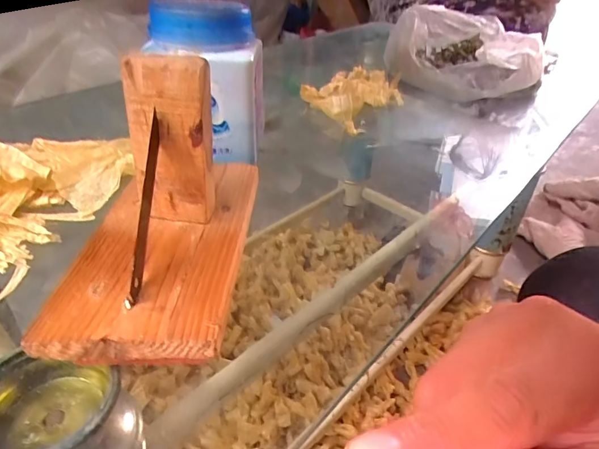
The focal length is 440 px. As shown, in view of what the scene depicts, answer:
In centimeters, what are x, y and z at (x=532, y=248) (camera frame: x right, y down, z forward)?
(56.3, 5.7, 105.2)

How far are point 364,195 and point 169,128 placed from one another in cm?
82.0

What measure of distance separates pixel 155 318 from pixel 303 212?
30.24 inches

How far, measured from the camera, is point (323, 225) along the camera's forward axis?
0.978 meters

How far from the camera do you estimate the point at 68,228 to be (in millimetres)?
321

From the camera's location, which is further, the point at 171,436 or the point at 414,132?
the point at 414,132

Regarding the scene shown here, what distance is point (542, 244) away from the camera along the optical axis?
42.50 inches

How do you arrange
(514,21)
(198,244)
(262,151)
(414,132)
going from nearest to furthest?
(198,244), (414,132), (262,151), (514,21)

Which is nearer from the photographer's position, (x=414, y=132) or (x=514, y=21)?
(x=414, y=132)

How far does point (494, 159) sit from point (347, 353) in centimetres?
37.6

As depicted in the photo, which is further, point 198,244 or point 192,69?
point 198,244

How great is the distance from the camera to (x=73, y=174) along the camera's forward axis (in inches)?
13.81

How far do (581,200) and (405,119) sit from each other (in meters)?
0.841

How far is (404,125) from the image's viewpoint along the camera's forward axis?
1.907 ft

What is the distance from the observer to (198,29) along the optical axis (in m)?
0.303

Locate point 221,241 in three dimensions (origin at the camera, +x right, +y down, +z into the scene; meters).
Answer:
(-0.047, 0.010, 0.264)

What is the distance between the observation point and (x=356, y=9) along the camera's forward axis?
1.833 m

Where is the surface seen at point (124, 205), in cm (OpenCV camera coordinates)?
(-11.2, -1.2, 28.0)

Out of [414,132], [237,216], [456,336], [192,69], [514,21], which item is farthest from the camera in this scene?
[514,21]

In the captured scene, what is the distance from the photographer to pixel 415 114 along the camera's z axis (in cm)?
57.8

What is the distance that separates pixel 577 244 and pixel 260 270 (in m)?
0.828

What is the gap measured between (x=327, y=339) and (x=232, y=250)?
0.459 metres

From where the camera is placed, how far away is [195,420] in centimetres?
31.3
